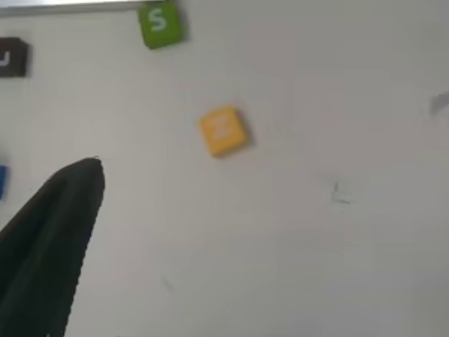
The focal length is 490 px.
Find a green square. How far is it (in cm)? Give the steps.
Pixel: (159, 15)
Endpoints: (155, 4), (165, 45)
Size in pixels = sqrt((165 - 155)^2 + (45 - 4)^2) = 42 px
Physical size: about 3.2 cm
Distance = focal length * physical size / size in pixels = 490 * 3.2 / 42 = 37.3 cm
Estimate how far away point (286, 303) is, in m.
0.366
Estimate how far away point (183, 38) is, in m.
0.393
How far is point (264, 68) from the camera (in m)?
0.382
